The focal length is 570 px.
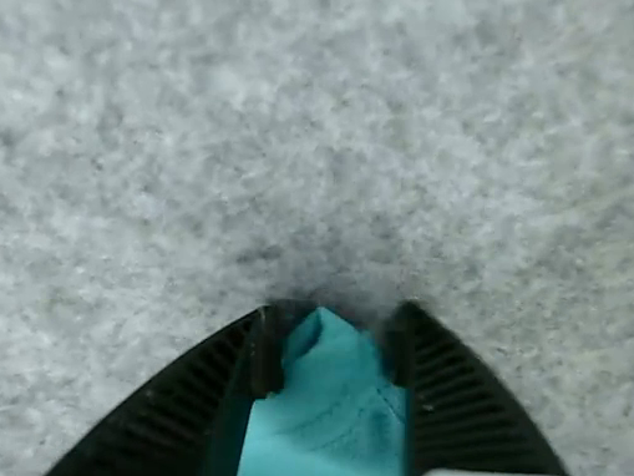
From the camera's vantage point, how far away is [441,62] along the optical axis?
3.89 inches

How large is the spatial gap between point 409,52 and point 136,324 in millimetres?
80

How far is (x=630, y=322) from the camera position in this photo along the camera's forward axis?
0.122m

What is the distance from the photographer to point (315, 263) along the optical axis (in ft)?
0.385

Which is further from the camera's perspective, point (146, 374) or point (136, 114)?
point (146, 374)

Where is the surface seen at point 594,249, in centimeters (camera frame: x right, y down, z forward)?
(5.5, 0.2, 11.6)

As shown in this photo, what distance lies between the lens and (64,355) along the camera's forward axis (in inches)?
5.12

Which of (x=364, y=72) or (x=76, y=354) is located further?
(x=76, y=354)

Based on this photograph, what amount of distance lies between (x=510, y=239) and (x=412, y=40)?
44mm

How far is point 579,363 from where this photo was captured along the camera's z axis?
0.128 metres

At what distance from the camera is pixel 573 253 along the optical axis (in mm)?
116

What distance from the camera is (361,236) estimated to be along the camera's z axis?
115 mm

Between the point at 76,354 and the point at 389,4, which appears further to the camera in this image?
the point at 76,354

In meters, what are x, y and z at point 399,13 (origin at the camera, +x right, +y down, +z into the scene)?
(0.014, -0.038, 0.095)

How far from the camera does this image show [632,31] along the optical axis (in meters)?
0.096

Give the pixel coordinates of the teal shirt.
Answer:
(321, 440)

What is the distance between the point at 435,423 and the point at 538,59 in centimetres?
6.3

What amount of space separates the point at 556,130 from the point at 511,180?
0.012m
